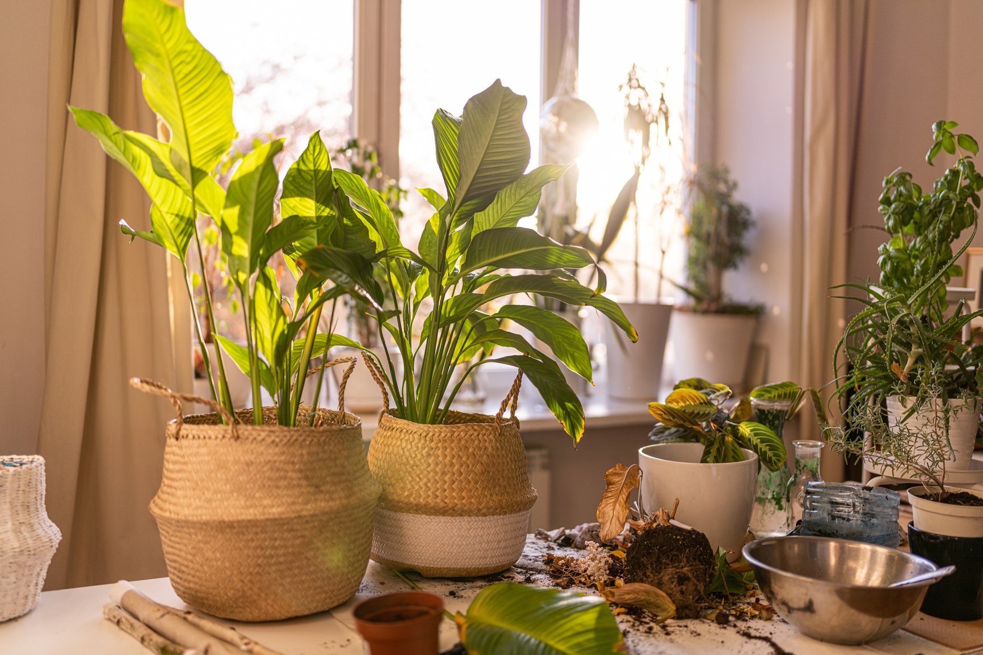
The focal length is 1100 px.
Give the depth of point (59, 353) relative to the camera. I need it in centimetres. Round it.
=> ~193 centimetres
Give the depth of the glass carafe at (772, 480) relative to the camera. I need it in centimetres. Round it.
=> ~159 centimetres
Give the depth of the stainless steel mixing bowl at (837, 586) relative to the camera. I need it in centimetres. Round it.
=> ~118 centimetres
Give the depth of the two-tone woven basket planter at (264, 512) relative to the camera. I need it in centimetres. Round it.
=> ~119 centimetres
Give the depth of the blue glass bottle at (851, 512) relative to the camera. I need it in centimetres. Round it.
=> ~141 centimetres
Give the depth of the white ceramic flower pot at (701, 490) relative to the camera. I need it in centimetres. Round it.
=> ~141 centimetres
